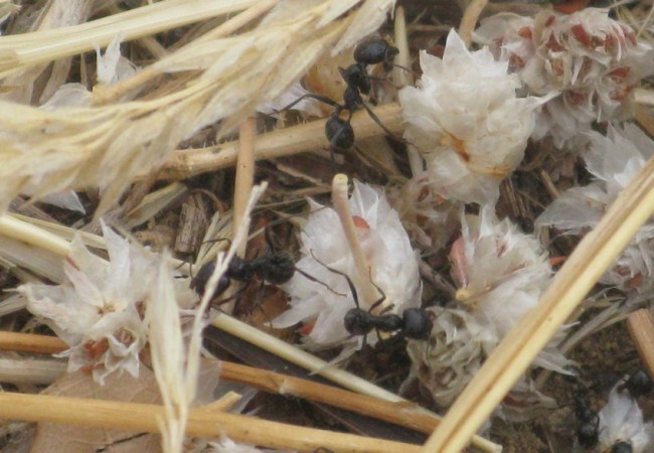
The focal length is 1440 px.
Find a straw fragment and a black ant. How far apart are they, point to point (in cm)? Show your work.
Straw fragment: pixel (278, 143), depth ≈ 10.4 cm
Black ant: pixel (250, 271), depth ≈ 10.0 cm
Difference in the image plane ≈ 0.9 cm
Depth difference = 10.4 − 10.0 = 0.4 cm
Distance = √(difference in the image plane² + depth difference²) = √(0.9² + 0.4²) = 1.0 cm
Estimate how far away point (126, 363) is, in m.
0.095
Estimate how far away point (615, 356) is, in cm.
10.6
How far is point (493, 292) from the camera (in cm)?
9.7
